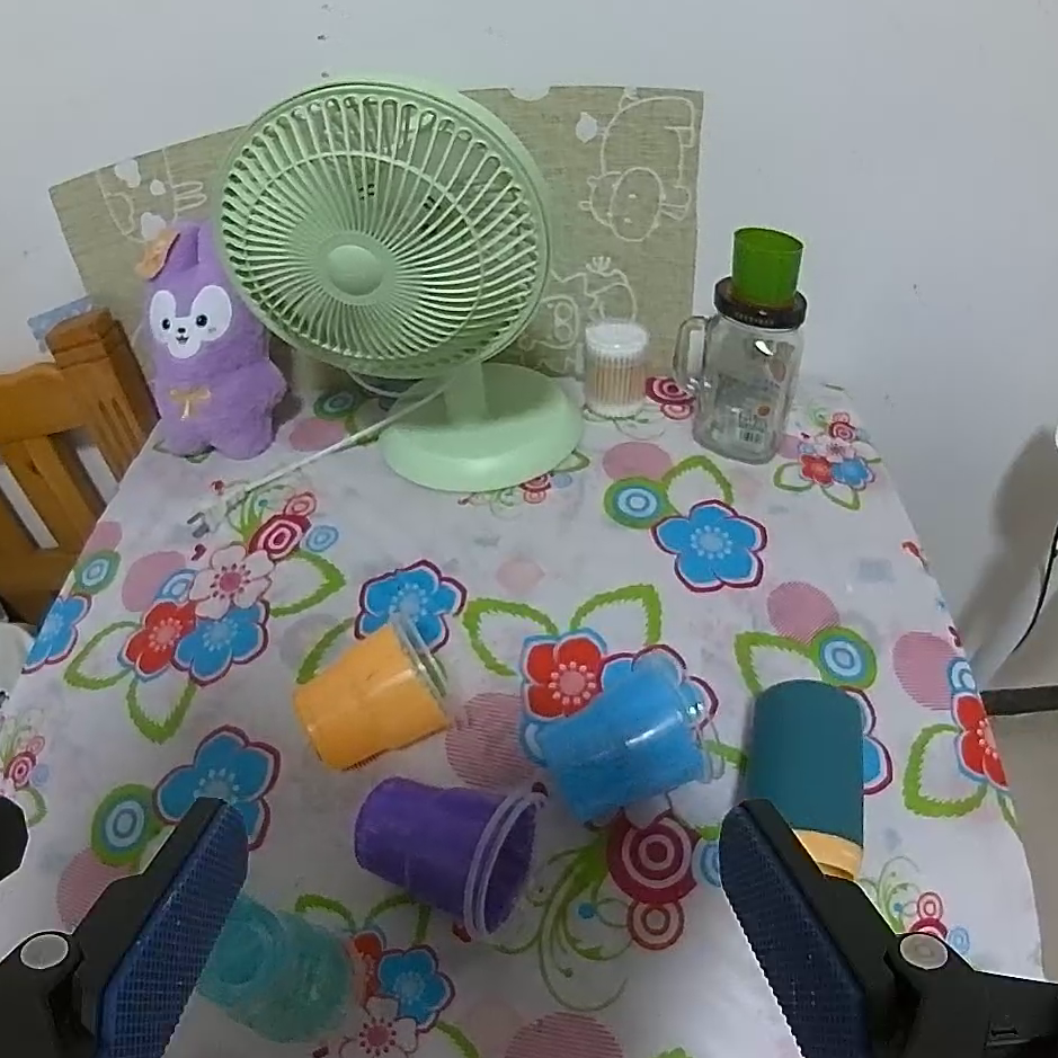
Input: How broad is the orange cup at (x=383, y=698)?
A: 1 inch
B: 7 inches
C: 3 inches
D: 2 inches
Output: C
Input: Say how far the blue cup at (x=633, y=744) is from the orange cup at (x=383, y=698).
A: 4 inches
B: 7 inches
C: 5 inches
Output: C
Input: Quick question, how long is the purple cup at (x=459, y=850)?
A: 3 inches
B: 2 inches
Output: A
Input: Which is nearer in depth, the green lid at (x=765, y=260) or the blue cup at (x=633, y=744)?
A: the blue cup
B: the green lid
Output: A
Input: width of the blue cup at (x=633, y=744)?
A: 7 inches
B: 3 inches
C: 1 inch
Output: B
